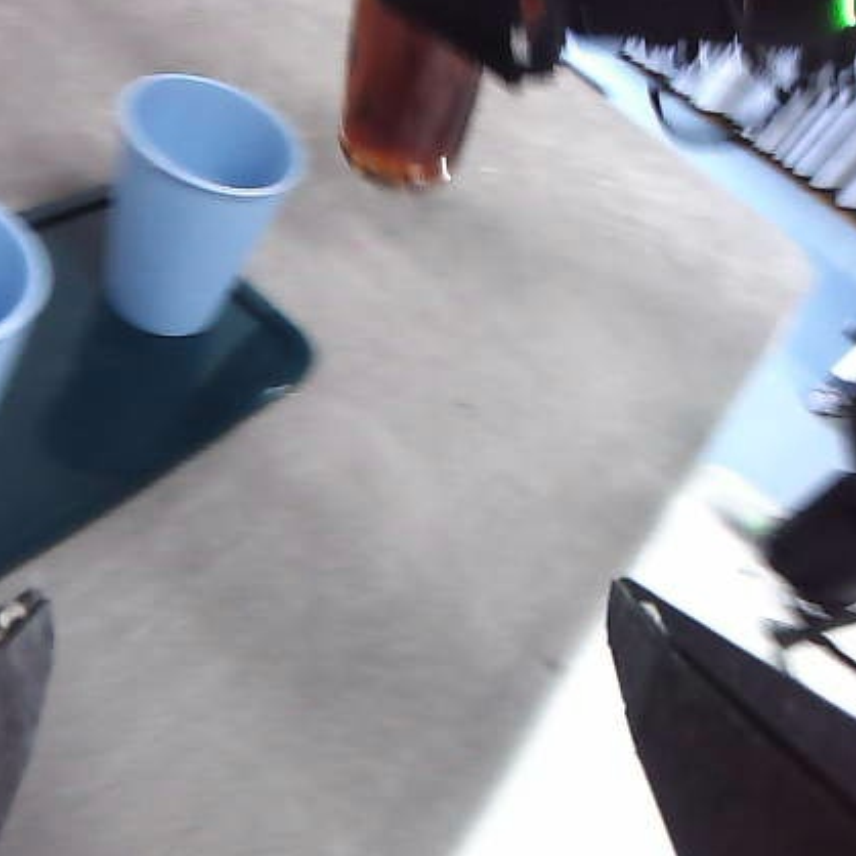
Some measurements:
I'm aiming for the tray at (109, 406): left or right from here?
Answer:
left
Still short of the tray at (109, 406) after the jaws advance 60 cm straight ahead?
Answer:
nope
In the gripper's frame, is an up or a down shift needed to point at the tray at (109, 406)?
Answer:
down
